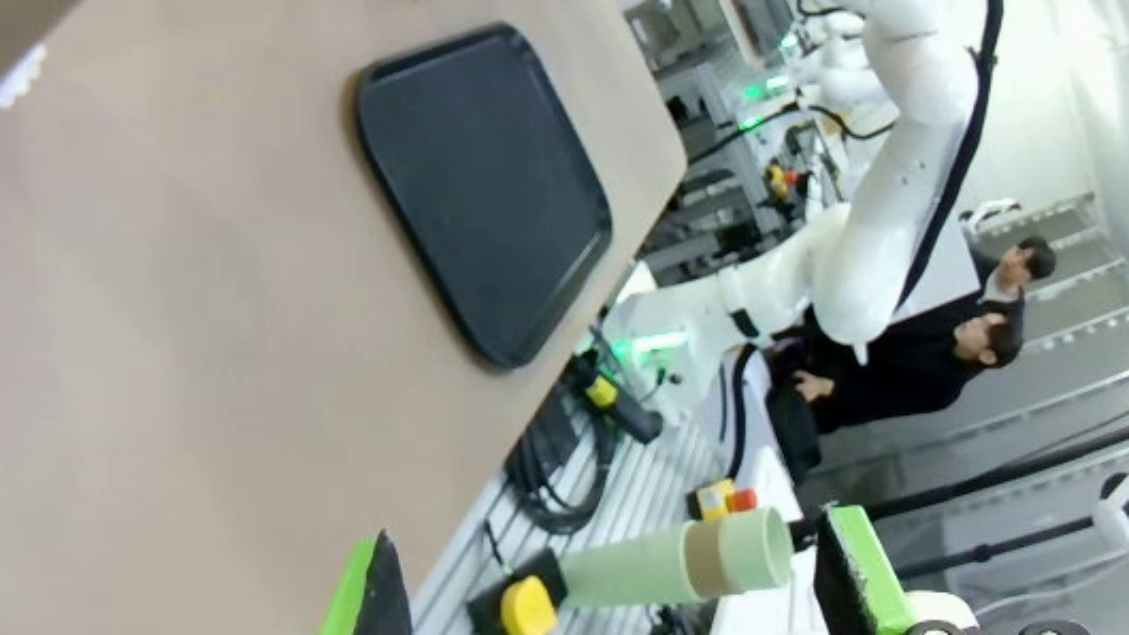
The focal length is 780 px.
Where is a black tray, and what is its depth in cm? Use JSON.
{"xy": [486, 173], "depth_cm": 67.5}
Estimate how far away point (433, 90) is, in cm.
64.2
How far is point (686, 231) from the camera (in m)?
2.986
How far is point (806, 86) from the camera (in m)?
2.456
